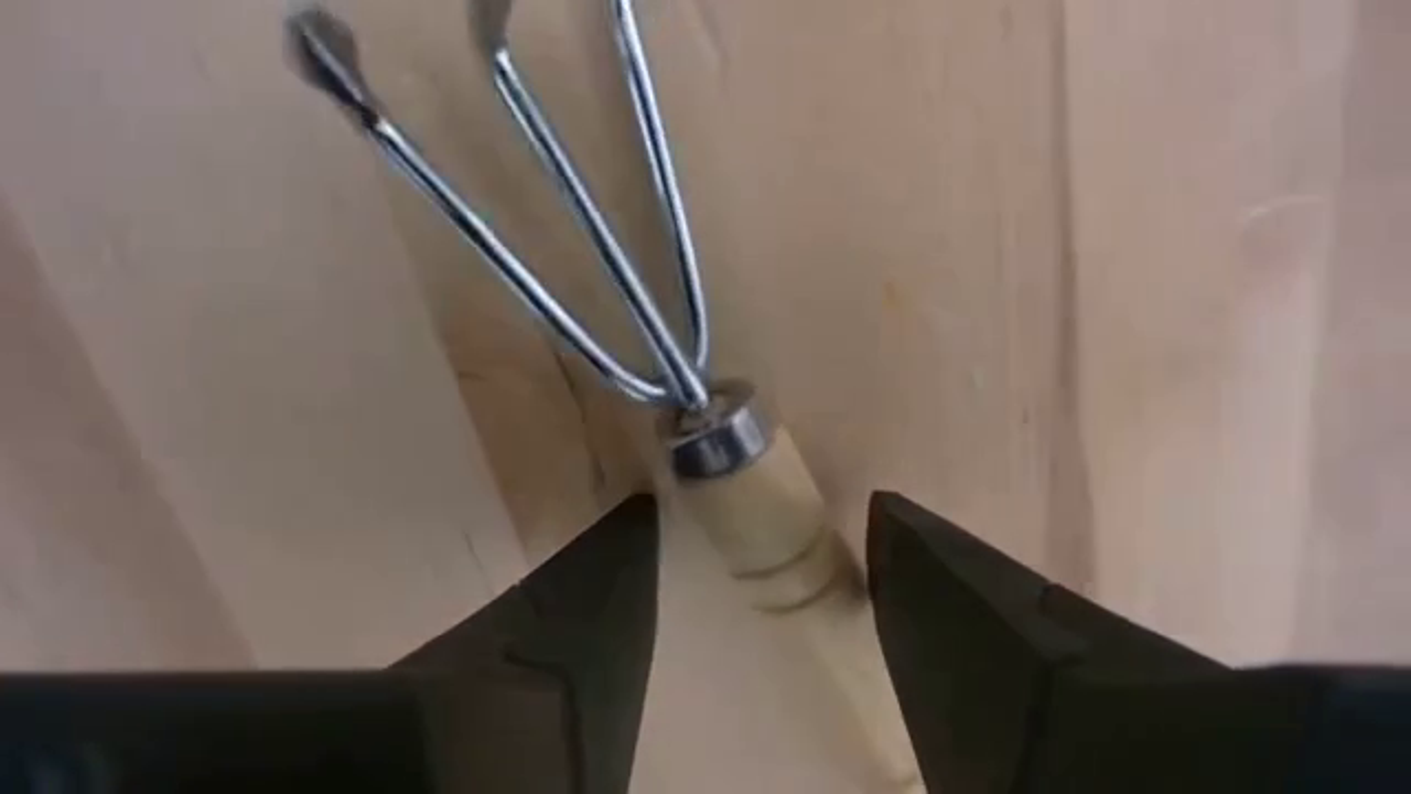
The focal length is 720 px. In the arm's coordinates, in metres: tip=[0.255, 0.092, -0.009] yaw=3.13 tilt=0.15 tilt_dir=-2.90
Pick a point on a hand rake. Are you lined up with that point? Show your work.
Hand rake: at (664, 384)
Going straight down, the gripper lands at: (768, 522)
Gap right in the picture ≈ -0.015 m
Gap up in the picture ≈ 0.022 m
Picture right, in the arm's axes = (cos(yaw), sin(yaw)) = (cos(3.13), sin(3.13)) = (-1.000, 0.012)
Picture up, in the arm's axes = (-sin(yaw), cos(yaw)) = (-0.012, -1.000)
Move = gap right · picture right + gap up · picture up = -0.015 · (-1.000, 0.012) + 0.022 · (-0.012, -1.000) = (0.015, -0.022) m
Target = tip + move = (0.255, 0.092) + (0.015, -0.022) = (0.270, 0.070) m
Distance to move = √(0.015² + (-0.022)²) = 0.027 m
Lined up (within 0.02 m)? 0.027 ≥ 0.02, so no
